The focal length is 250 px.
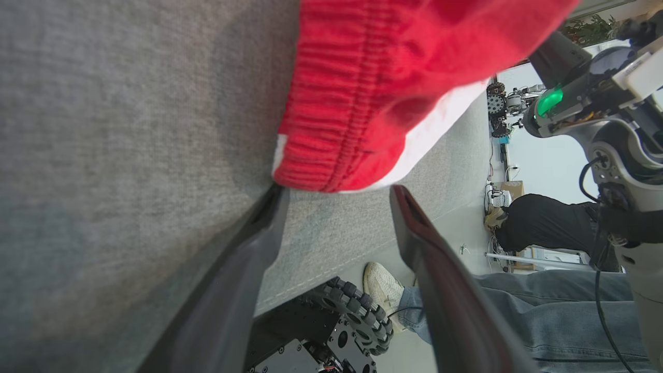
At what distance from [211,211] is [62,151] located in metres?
0.036

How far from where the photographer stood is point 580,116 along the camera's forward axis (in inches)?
7.18

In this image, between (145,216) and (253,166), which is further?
(253,166)

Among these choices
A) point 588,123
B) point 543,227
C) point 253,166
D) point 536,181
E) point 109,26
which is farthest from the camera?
point 536,181

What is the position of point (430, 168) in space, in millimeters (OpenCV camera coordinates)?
(88, -9, 220)

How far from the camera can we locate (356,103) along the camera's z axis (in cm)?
8.1

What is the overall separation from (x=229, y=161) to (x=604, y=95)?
244mm

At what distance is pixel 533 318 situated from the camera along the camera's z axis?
511 mm

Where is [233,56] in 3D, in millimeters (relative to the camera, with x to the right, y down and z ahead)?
(-28, -36, 73)

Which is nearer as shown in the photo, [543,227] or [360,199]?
[360,199]

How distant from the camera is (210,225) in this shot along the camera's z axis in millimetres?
75

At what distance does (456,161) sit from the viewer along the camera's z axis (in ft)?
0.919

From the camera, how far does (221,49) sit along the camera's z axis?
0.231ft

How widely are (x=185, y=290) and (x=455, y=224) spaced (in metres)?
1.766

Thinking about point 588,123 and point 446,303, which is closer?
point 446,303

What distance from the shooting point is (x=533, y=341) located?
487mm

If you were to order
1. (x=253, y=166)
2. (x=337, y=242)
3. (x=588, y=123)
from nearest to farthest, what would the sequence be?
(x=253, y=166) → (x=337, y=242) → (x=588, y=123)

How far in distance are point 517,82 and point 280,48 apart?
391.2 cm

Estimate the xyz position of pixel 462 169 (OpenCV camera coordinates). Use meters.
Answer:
(0.161, -0.011, 0.305)

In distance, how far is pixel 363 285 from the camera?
0.732 metres

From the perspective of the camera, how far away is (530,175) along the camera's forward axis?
10.045ft

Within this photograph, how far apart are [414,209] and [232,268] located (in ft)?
0.199

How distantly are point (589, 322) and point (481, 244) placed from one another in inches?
68.51
